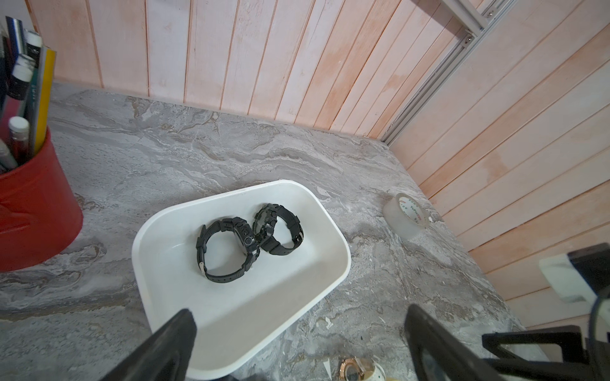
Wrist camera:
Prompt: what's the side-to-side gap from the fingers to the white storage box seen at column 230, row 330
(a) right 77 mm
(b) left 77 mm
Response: (b)

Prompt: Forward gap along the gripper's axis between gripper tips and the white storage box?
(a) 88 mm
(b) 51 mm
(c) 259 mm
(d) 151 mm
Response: (a)

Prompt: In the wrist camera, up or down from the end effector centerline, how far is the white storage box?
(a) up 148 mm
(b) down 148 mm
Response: (b)

